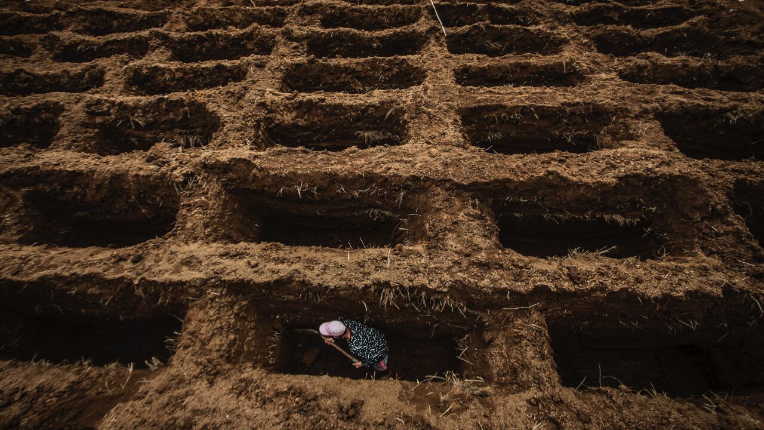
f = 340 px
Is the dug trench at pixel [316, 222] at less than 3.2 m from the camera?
No

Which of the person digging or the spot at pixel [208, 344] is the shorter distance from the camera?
The spot at pixel [208, 344]

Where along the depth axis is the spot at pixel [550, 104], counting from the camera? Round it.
3.8 m

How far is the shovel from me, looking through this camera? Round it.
3.8 m

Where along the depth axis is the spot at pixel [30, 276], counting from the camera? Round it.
3.3 m

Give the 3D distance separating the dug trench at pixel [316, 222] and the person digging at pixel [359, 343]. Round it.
1.5 m

